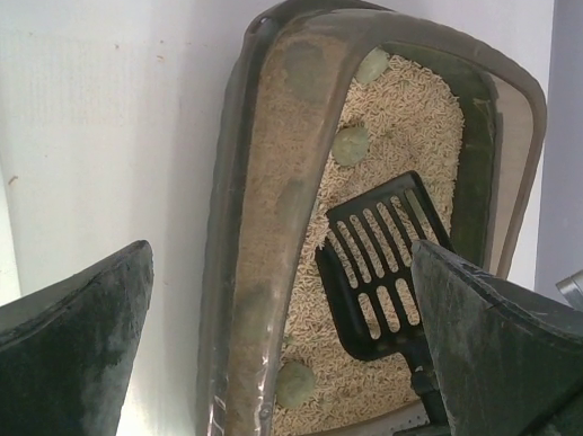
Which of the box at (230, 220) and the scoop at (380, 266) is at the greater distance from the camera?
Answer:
The farther one is the scoop.
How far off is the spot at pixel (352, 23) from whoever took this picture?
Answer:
Roughly 21.8 cm from the viewpoint.
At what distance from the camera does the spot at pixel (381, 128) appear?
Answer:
The camera is 35.1 cm from the spot at pixel (381, 128).
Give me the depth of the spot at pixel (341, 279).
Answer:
Somewhere near 32.7 cm.
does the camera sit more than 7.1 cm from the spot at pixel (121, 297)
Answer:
yes
